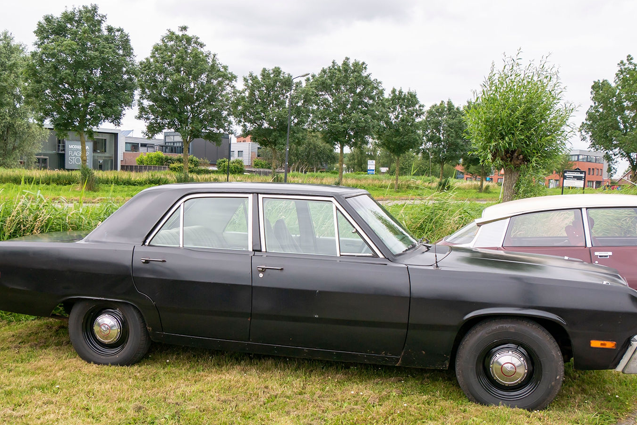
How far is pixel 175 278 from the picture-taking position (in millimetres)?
3718

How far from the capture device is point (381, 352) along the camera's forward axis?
3.48 m

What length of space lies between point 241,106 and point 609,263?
33437mm

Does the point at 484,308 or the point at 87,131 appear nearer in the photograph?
the point at 484,308

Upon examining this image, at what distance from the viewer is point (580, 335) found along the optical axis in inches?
128

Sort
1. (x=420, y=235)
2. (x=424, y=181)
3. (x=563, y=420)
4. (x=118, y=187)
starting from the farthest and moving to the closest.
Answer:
1. (x=118, y=187)
2. (x=424, y=181)
3. (x=420, y=235)
4. (x=563, y=420)

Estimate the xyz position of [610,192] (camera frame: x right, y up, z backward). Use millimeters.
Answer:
(8147, 557, -13617)

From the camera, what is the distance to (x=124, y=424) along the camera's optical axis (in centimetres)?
307

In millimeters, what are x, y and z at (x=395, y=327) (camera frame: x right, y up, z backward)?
(547, -815, -3412)

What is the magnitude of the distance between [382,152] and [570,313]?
6437 cm

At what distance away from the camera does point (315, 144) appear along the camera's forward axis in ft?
232

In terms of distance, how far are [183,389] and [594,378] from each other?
3303 mm

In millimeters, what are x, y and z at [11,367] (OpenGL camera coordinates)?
(-2567, -1293, -3908)

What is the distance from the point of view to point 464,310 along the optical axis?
3313mm

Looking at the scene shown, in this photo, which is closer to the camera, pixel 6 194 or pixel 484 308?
pixel 484 308

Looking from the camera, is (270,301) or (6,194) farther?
(6,194)

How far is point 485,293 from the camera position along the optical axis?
3303 millimetres

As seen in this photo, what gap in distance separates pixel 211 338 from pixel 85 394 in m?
0.97

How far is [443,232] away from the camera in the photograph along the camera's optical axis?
326 inches

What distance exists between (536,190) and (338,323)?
322 inches

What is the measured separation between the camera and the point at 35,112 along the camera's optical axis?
27090 millimetres

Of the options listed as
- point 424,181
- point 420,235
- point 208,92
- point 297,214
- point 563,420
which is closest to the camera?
point 563,420

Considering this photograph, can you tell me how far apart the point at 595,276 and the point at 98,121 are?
28.5 metres
